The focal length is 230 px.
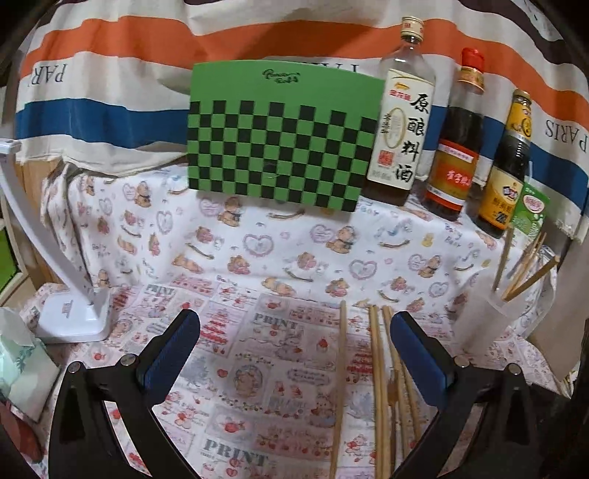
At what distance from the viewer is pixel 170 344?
0.250ft

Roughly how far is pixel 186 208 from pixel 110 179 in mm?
145

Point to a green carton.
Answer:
[532,213]

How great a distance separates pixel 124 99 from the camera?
0.19 metres

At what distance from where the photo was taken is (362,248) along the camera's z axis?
0.26m

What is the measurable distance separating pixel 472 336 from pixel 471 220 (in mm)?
181

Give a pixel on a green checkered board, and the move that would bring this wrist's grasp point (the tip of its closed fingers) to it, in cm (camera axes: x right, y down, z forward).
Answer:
(280, 136), offset (-1.1, -13.0, 4.9)

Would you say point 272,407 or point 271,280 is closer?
point 272,407

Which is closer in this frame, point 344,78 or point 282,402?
point 344,78

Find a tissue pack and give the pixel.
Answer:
(18, 369)

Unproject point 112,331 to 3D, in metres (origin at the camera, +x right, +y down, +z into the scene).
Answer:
(-0.221, 0.105, 0.197)

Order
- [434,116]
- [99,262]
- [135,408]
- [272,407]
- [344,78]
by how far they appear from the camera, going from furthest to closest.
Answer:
1. [99,262]
2. [434,116]
3. [272,407]
4. [344,78]
5. [135,408]

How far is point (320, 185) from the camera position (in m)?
0.20

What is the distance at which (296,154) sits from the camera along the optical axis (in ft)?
0.62

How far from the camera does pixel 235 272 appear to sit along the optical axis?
0.950 feet

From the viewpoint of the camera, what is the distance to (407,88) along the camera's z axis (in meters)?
0.18

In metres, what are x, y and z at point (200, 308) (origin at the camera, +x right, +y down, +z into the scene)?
(-0.117, 0.079, 0.259)

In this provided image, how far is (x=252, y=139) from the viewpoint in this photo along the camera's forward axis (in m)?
0.18

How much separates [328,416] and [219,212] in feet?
0.80

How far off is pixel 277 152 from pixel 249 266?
149mm

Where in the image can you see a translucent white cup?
(490, 313)
